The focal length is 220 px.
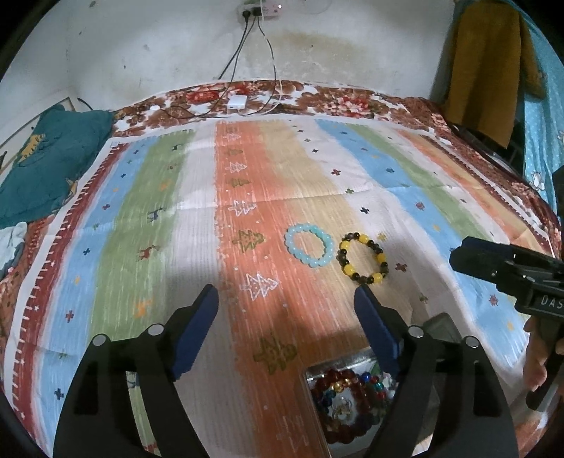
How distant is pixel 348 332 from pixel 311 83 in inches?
40.75

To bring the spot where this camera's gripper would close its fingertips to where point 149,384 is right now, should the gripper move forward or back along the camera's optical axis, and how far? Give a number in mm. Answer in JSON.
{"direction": "back", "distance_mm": 87}

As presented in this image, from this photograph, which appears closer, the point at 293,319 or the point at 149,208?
the point at 293,319

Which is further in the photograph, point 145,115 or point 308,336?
point 145,115

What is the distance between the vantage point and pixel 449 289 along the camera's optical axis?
0.235 m

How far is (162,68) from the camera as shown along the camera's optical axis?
0.638 m

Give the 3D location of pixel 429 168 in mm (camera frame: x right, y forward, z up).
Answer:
(420, 513, 188)

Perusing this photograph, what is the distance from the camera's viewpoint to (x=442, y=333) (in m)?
0.141

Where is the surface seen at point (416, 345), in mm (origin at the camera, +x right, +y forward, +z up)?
(48, 62, -42)

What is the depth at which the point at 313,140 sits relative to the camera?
0.534 metres

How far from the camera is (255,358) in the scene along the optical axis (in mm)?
179

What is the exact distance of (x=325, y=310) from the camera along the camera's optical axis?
222mm

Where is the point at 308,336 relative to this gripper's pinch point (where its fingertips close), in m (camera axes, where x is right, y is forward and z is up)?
(0.023, 0.069, -0.070)

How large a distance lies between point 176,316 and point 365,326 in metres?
0.090

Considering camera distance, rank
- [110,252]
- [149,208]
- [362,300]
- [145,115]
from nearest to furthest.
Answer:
[362,300], [110,252], [149,208], [145,115]

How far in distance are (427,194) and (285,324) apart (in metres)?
0.413

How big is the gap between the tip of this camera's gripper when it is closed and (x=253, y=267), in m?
0.130

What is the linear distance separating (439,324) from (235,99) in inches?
36.27

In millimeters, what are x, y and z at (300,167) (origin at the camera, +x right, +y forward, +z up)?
(29, 430, 134)

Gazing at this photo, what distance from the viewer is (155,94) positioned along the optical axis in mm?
711

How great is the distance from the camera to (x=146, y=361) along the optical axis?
0.053m

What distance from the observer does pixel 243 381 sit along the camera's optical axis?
0.531ft

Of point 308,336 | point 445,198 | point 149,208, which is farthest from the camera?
point 445,198

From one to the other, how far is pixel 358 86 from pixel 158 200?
110.4 centimetres

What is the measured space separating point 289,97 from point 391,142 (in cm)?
45.0

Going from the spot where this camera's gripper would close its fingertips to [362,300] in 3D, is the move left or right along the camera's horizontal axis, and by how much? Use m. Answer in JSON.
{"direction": "right", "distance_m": 0.040}

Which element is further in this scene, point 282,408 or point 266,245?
point 266,245
